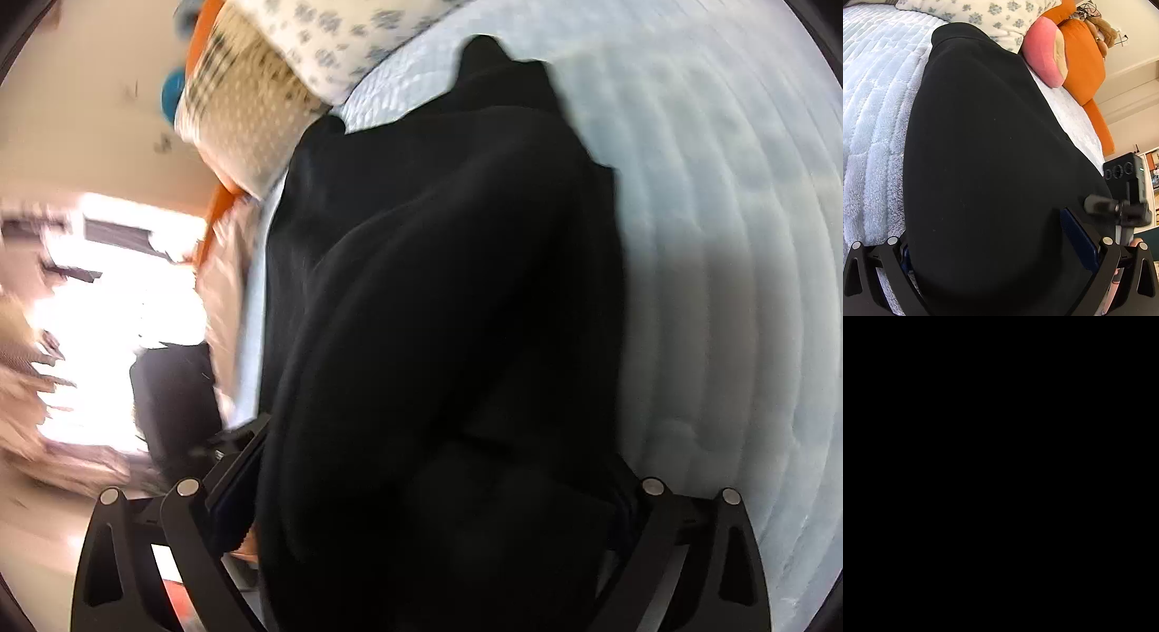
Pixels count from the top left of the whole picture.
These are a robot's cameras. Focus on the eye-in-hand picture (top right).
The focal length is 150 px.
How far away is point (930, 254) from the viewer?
0.193ft

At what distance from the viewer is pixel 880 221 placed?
0.229 feet

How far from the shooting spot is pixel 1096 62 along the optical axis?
683 mm

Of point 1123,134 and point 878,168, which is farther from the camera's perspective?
point 1123,134

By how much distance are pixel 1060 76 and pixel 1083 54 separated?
0.397m

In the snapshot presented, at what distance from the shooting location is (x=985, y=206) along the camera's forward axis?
87mm

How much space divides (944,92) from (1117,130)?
8.856 feet

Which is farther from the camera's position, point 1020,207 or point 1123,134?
point 1123,134

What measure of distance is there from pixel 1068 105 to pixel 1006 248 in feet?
2.611

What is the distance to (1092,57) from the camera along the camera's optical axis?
2.123ft

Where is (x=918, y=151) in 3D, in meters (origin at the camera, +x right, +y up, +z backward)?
(-0.049, 0.004, -0.079)

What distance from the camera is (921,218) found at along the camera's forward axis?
6.5cm

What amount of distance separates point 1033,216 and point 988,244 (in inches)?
1.60

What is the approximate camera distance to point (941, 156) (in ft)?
0.276

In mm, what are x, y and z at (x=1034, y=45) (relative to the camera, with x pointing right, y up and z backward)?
(117, 393, -398)

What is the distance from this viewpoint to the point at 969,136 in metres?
0.098

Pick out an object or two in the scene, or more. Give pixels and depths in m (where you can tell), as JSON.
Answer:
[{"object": "floral pillow", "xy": [978, 14]}, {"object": "white quilted bed", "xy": [852, 126]}, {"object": "large black garment", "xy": [987, 151], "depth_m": 0.102}, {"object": "pink cushion", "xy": [1043, 58], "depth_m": 0.432}]

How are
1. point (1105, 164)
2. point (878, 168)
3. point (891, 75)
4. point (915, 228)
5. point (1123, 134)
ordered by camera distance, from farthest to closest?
point (1123, 134) → point (1105, 164) → point (891, 75) → point (878, 168) → point (915, 228)
